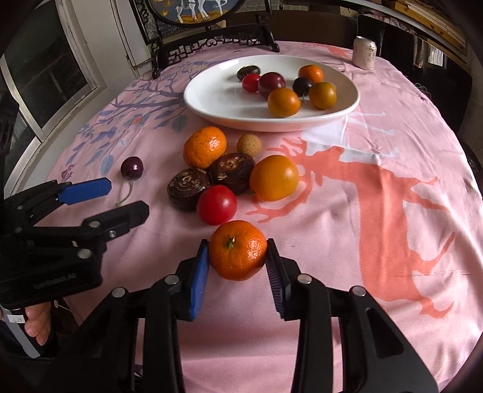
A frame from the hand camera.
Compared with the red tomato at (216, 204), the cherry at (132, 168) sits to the left in the photo.
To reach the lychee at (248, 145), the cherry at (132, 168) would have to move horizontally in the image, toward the right.
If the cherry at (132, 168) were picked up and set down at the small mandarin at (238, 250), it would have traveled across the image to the right.
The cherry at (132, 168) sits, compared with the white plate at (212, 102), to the left in the photo.
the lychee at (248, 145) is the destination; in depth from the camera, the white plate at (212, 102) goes closer
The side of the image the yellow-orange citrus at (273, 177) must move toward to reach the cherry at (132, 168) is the left.
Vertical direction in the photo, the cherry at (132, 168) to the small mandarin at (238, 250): down.
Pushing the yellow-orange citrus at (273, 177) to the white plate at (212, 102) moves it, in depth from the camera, farther
